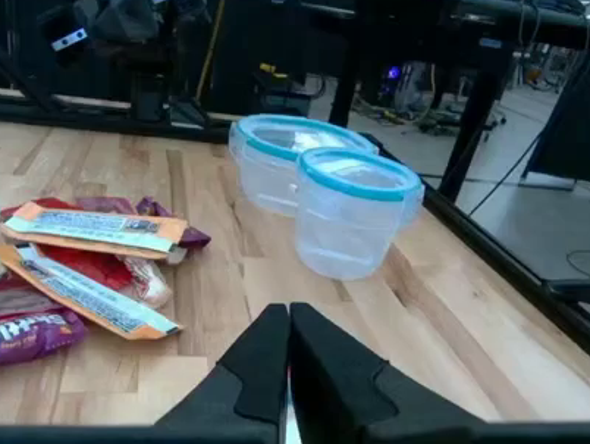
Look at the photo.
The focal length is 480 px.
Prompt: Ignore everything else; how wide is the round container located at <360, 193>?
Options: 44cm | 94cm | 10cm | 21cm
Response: 10cm

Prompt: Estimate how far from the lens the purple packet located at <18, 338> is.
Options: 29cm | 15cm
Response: 29cm

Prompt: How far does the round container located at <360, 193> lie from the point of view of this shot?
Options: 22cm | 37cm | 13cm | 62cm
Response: 37cm

